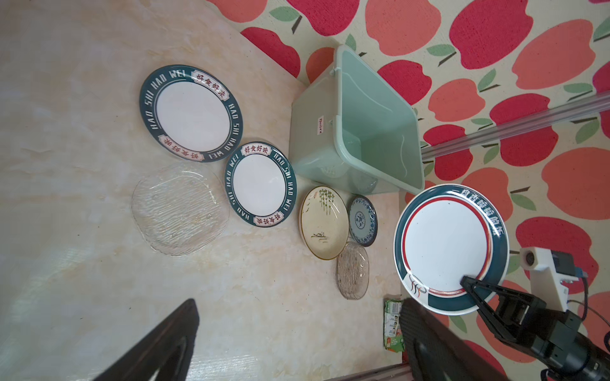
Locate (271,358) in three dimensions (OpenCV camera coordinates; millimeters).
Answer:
(-58, 324, 428)

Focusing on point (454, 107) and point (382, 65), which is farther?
point (454, 107)

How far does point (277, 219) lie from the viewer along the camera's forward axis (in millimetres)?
479

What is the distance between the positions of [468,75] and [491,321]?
579 mm

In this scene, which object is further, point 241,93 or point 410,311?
point 241,93

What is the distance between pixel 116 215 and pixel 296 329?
0.403 metres

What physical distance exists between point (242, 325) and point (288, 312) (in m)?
0.109

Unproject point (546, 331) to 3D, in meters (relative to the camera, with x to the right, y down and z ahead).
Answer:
(0.312, 0.172, 0.269)

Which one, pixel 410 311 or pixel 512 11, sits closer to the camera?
pixel 410 311

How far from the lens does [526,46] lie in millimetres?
504

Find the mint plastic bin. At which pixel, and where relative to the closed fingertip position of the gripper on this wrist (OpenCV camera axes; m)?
(317, 138), offset (0.037, -0.147, 0.362)

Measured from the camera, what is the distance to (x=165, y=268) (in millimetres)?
346

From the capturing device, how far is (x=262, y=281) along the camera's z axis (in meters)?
0.447

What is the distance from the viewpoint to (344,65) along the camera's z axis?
494 millimetres

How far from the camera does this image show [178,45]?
426 mm

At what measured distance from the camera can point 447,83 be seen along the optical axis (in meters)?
0.616

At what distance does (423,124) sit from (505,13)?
346 millimetres

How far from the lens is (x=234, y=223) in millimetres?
432
